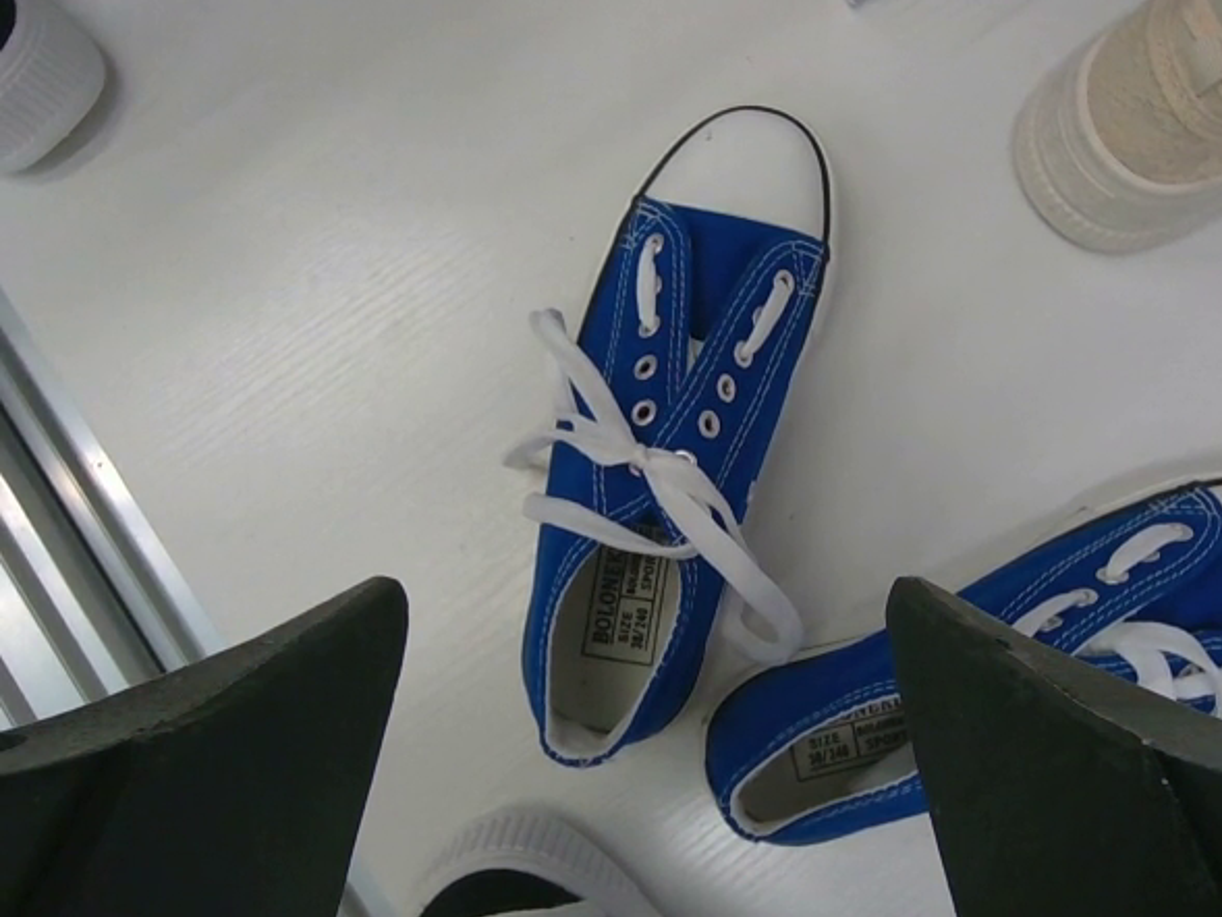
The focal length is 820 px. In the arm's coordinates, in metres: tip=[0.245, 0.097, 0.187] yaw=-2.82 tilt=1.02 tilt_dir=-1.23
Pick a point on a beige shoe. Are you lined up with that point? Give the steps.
Beige shoe: pixel (1191, 106)
Spot straight below the gripper: (659, 609)
Error right in the image ≈ 0.173 m
Error up in the image ≈ 0.163 m
Image right, in the arm's axes = (cos(yaw), sin(yaw)) = (cos(-2.82), sin(-2.82)) = (-0.949, -0.316)
Image up, in the arm's axes = (-sin(yaw), cos(yaw)) = (0.316, -0.949)
Move = error right × image right + error up × image up = 0.173 × (-0.949, -0.316) + 0.163 × (0.316, -0.949) = (-0.113, -0.209) m
Goal = tip + move = (0.245, 0.097) + (-0.113, -0.209) = (0.132, -0.112) m
Distance to move = √((-0.113)² + (-0.209)²) = 0.238 m
Lined up (within 0.02 m)? 0.238 ≥ 0.02, so no
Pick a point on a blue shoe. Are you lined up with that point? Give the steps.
Blue shoe: pixel (675, 372)
Spot straight below the gripper: (659, 609)
Error right in the image ≈ 0.005 m
Error up in the image ≈ 0.079 m
Image right, in the arm's axes = (cos(yaw), sin(yaw)) = (cos(-2.82), sin(-2.82)) = (-0.949, -0.316)
Image up, in the arm's axes = (-sin(yaw), cos(yaw)) = (0.316, -0.949)
Move = error right × image right + error up × image up = 0.005 × (-0.949, -0.316) + 0.079 × (0.316, -0.949) = (0.020, -0.077) m
Goal = tip + move = (0.245, 0.097) + (0.020, -0.077) = (0.265, 0.020) m
Distance to move = √(0.020² + (-0.077)²) = 0.080 m
Lined up (within 0.02 m)? 0.080 ≥ 0.02, so no
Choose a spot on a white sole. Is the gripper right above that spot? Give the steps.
White sole: pixel (523, 839)
Spot straight below the gripper: (659, 609)
Error right in the image ≈ -0.049 m
Error up in the image ≈ -0.083 m
Image right, in the arm's axes = (cos(yaw), sin(yaw)) = (cos(-2.82), sin(-2.82)) = (-0.949, -0.316)
Image up, in the arm's axes = (-sin(yaw), cos(yaw)) = (0.316, -0.949)
Move = error right × image right + error up × image up = -0.049 × (-0.949, -0.316) + (-0.083) × (0.316, -0.949) = (0.020, 0.094) m
Goal = tip + move = (0.245, 0.097) + (0.020, 0.094) = (0.265, 0.191) m
Distance to move = √(0.020² + 0.094²) = 0.096 m
Lined up (within 0.02 m)? 0.096 ≥ 0.02, so no
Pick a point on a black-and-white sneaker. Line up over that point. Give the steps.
Black-and-white sneaker: pixel (528, 899)
Spot straight below the gripper: (659, 609)
Error right in the image ≈ -0.042 m
Error up in the image ≈ -0.095 m
Image right, in the arm's axes = (cos(yaw), sin(yaw)) = (cos(-2.82), sin(-2.82)) = (-0.949, -0.316)
Image up, in the arm's axes = (-sin(yaw), cos(yaw)) = (0.316, -0.949)
Move = error right × image right + error up × image up = -0.042 × (-0.949, -0.316) + (-0.095) × (0.316, -0.949) = (0.010, 0.103) m
Goal = tip + move = (0.245, 0.097) + (0.010, 0.103) = (0.255, 0.200) m
Distance to move = √(0.010² + 0.103²) = 0.103 m
Lined up to begin with (within 0.02 m)? 0.103 ≥ 0.02, so no
